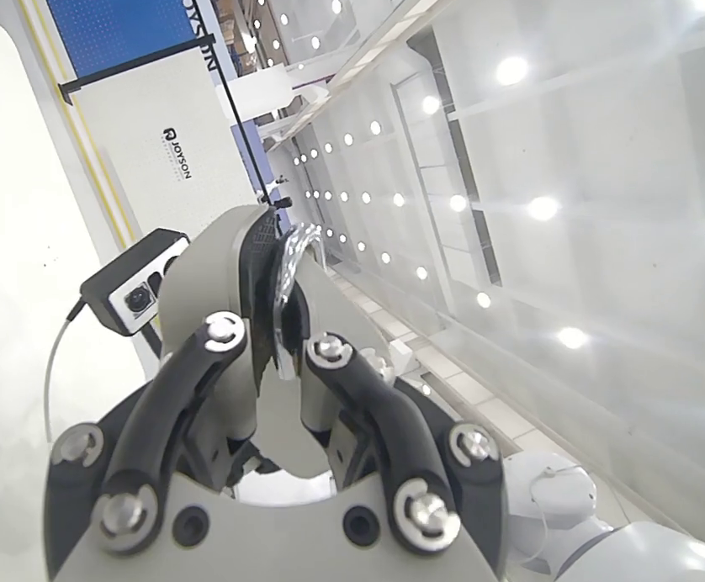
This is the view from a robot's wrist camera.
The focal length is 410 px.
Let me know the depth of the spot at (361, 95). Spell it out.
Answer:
Six hundred forty-nine centimetres
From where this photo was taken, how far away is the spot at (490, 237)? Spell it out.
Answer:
Five hundred sixty-seven centimetres
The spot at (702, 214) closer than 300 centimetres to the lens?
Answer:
No
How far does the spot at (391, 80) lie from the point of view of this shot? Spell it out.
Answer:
Five hundred eighty-four centimetres
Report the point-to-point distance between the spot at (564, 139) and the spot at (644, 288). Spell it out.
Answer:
One hundred sixty-seven centimetres
